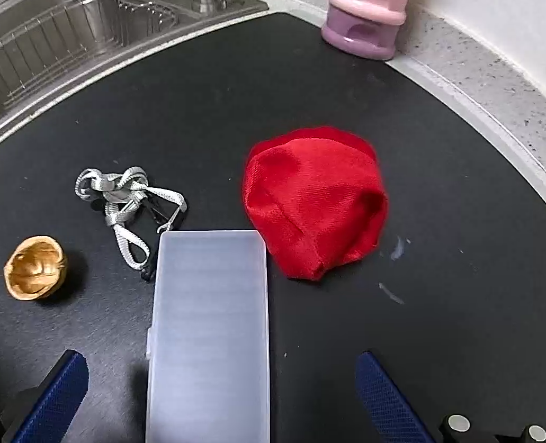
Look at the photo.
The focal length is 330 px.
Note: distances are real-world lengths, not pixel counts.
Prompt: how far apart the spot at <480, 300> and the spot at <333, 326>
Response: around 93 millimetres

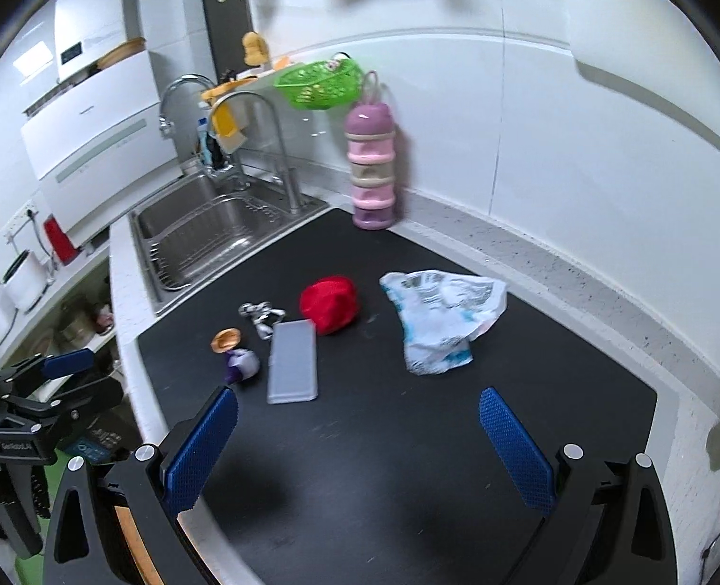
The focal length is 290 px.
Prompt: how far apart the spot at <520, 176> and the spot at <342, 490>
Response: around 418 millimetres

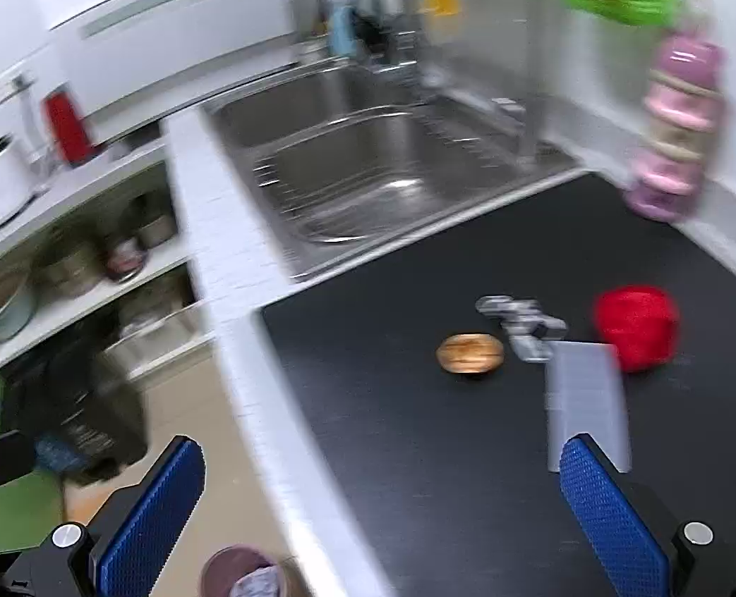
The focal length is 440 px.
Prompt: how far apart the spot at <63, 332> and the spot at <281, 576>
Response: around 1024 millimetres

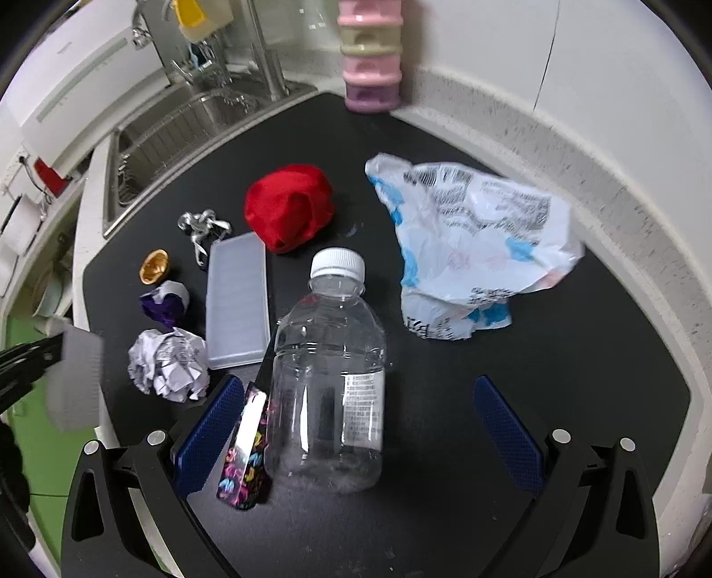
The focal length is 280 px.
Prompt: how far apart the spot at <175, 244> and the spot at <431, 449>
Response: around 288 millimetres

